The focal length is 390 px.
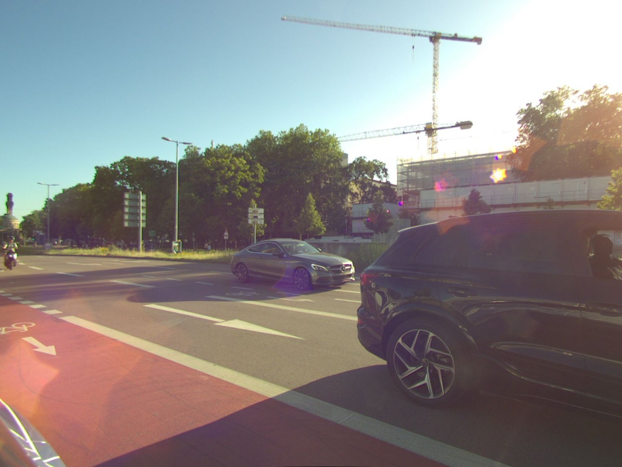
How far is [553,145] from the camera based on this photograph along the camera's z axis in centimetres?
4994

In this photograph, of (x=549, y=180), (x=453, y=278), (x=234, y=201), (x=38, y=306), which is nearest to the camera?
(x=453, y=278)

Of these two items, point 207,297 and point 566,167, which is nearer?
point 207,297

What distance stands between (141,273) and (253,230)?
28.8m

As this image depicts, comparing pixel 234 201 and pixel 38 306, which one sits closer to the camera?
pixel 38 306

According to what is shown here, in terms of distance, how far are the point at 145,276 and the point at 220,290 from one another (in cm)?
616

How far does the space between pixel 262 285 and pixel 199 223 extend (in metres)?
62.1

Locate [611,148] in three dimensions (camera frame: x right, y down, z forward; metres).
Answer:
(35.80, -9.89, 44.76)

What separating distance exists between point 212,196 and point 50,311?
178 ft

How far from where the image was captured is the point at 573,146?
48.9 meters

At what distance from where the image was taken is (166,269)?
763 inches

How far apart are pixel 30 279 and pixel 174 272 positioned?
5.27m

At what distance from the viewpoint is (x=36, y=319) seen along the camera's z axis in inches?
300

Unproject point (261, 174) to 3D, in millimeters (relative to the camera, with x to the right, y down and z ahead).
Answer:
(-8379, -9658, 66370)

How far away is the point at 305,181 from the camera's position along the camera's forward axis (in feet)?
243

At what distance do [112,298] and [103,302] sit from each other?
74 centimetres

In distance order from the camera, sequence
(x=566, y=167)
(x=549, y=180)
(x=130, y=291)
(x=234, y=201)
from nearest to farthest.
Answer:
1. (x=130, y=291)
2. (x=549, y=180)
3. (x=566, y=167)
4. (x=234, y=201)

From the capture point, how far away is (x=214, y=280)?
1411 cm

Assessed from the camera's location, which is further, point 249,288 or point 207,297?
point 249,288

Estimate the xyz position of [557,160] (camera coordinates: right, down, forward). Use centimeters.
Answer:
(3378, -968, 5182)

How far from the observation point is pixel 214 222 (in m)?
62.5

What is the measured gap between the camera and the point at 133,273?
701 inches

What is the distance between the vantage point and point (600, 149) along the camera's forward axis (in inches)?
1866
